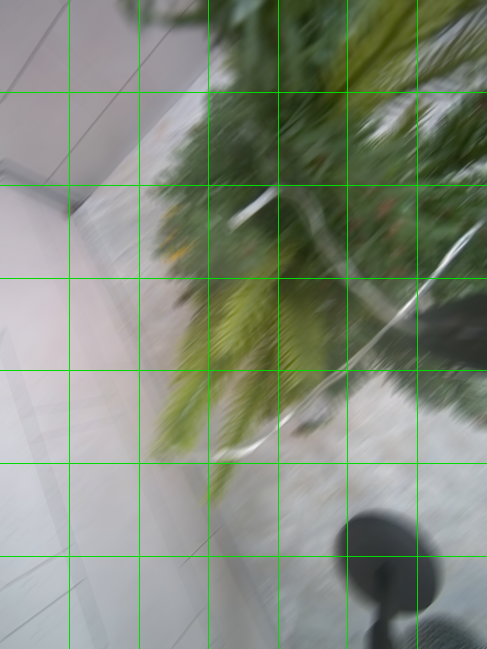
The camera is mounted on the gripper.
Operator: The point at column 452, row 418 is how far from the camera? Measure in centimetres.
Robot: The camera is 32.3 centimeters from the point at column 452, row 418.
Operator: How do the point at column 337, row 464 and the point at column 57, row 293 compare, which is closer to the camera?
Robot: I'd say the point at column 337, row 464.
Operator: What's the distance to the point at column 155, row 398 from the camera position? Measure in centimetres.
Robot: 53.4 centimeters.
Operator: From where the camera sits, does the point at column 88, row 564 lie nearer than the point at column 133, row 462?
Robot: yes
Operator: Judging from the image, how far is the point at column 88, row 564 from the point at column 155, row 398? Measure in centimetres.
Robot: About 25.5 centimeters, straight-line.
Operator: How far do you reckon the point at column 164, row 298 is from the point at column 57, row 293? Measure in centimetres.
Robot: Around 18.0 centimeters.
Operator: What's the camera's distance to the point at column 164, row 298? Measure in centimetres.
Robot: About 52.8 centimeters from the camera.
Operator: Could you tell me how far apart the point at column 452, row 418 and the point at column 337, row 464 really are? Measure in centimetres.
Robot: 15.2 centimeters or so.
